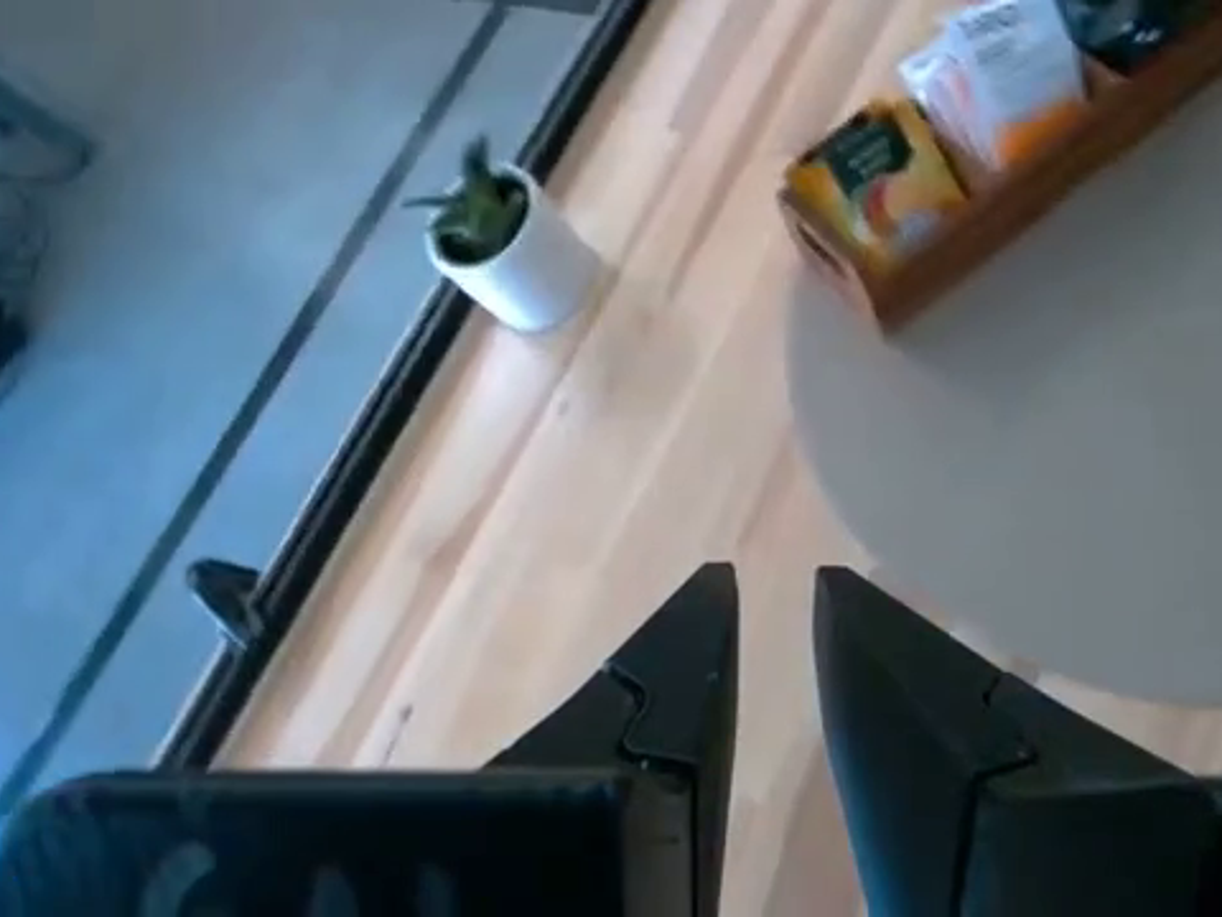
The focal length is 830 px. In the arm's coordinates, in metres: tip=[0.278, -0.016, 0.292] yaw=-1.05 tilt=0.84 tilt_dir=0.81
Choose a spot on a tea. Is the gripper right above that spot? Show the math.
Tea: at (999, 62)
Where the gripper would land: (940, 781)
Offset right in the image ≈ 0.071 m
Offset up in the image ≈ 0.314 m
Image right, in the arm's axes = (cos(yaw), sin(yaw)) = (cos(-1.05), sin(-1.05)) = (0.498, -0.867)
Image up, in the arm's axes = (-sin(yaw), cos(yaw)) = (0.867, 0.498)
Move = offset right × image right + offset up × image up = 0.071 × (0.498, -0.867) + 0.314 × (0.867, 0.498) = (0.308, 0.095) m
Target = tip + move = (0.278, -0.016) + (0.308, 0.095) = (0.586, 0.079) m
Length of the move = √(0.308² + 0.095²) = 0.322 m
Lined up (within 0.02 m)? 0.322 ≥ 0.02, so no
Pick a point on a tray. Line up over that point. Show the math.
Tray: at (1067, 141)
Where the gripper would land: (940, 781)
Offset right in the image ≈ 0.101 m
Offset up in the image ≈ 0.294 m
Image right, in the arm's axes = (cos(yaw), sin(yaw)) = (cos(-1.05), sin(-1.05)) = (0.498, -0.867)
Image up, in the arm's axes = (-sin(yaw), cos(yaw)) = (0.867, 0.498)
Move = offset right × image right + offset up × image up = 0.101 × (0.498, -0.867) + 0.294 × (0.867, 0.498) = (0.305, 0.059) m
Target = tip + move = (0.278, -0.016) + (0.305, 0.059) = (0.583, 0.043) m
Length of the move = √(0.305² + 0.059²) = 0.311 m
Lined up before moving (within 0.02 m)? 0.311 ≥ 0.02, so no
